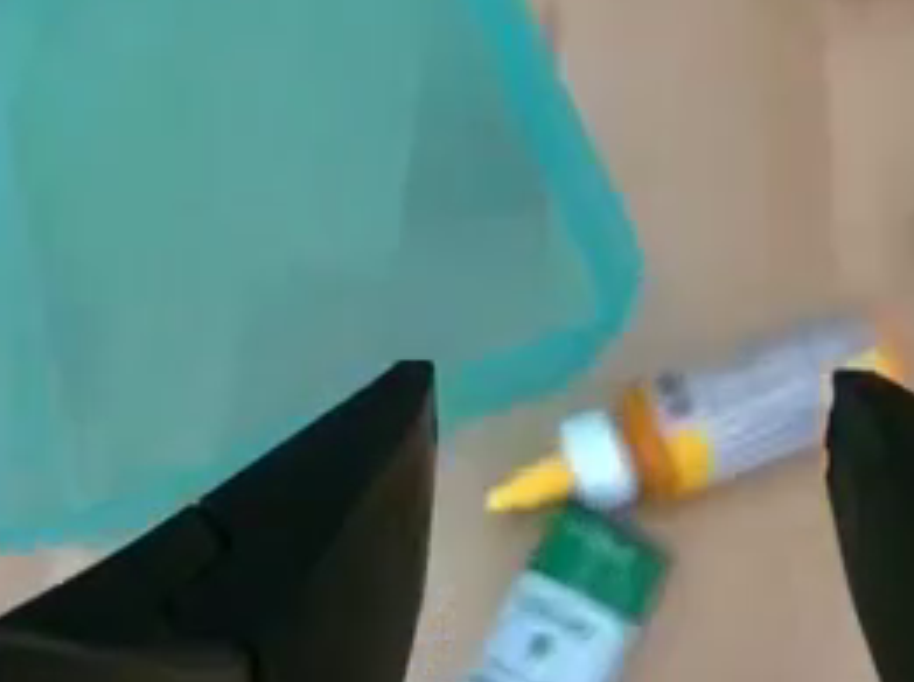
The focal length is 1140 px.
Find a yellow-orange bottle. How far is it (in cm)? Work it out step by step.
Pixel: (695, 417)
Edge pixels: (492, 509), (885, 352)
Size in the image = √((885 − 492)² + (509 − 352)²) = 423 px
Actual size ≈ 12.2 cm
Depth = focal length × actual size / size in the image = 1140 × 12.2 / 423 = 32.9 cm
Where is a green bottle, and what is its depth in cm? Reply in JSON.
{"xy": [558, 634], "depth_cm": 28.3}
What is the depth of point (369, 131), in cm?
38.7
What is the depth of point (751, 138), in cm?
37.8
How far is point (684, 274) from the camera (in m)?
0.36
